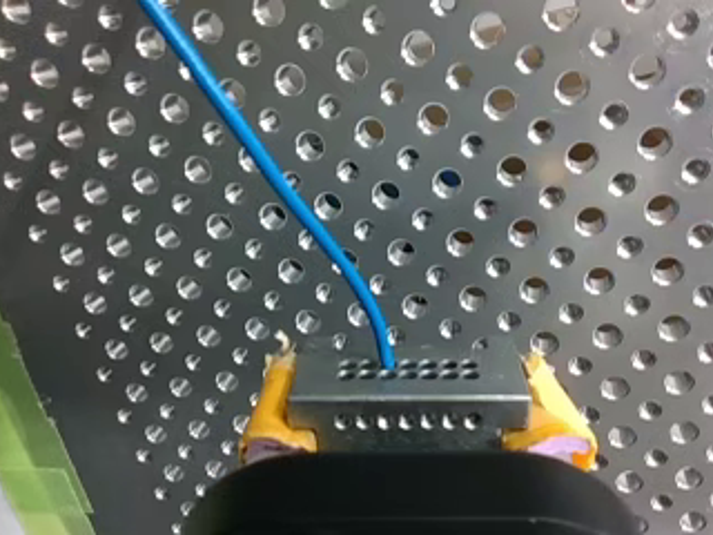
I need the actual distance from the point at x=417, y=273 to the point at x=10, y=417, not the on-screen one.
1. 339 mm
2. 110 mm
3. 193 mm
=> 3. 193 mm
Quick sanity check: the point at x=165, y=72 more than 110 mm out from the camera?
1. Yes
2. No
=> 1. Yes
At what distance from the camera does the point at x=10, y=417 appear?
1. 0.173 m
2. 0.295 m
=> 2. 0.295 m
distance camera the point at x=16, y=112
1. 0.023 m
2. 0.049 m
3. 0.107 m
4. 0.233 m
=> 4. 0.233 m
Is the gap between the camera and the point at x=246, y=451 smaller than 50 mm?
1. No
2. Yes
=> 1. No
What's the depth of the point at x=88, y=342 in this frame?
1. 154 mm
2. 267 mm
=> 2. 267 mm
